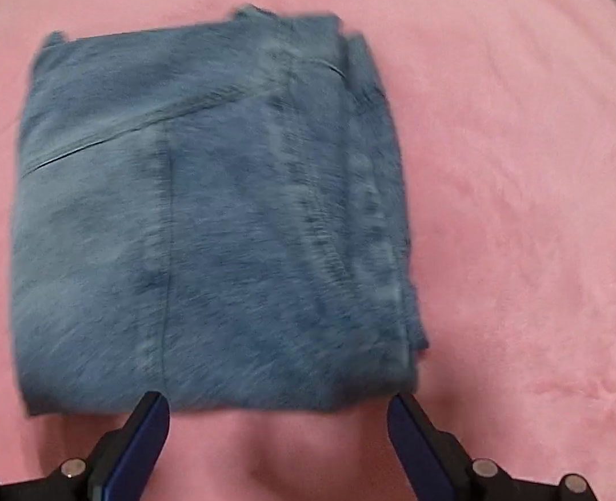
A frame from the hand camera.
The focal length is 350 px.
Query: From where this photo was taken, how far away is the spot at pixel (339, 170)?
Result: 19.0 cm.
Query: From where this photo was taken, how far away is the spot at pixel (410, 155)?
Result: 19.8 cm.
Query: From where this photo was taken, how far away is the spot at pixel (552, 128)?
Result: 18.5 cm.
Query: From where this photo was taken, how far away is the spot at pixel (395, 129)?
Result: 19.7 cm.
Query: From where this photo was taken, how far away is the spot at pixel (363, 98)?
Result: 19.5 cm.
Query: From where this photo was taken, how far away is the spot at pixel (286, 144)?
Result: 20.0 cm.
